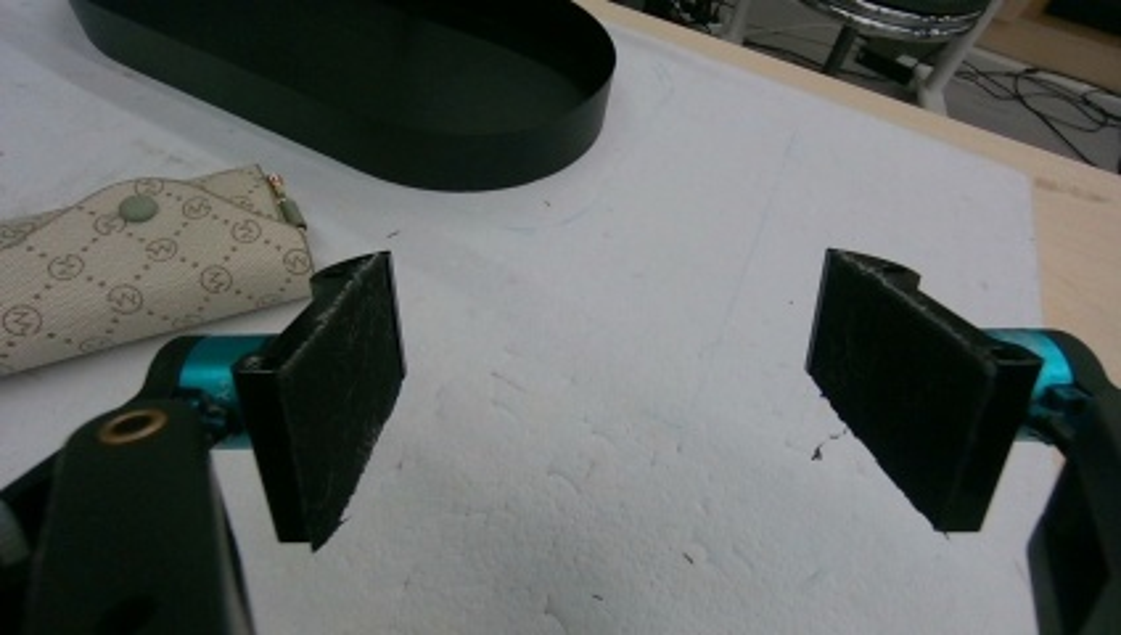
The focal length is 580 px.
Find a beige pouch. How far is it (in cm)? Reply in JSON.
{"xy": [170, 255], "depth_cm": 17.5}
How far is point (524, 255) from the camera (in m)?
0.231
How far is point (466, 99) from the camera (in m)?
0.295
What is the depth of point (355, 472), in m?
0.087
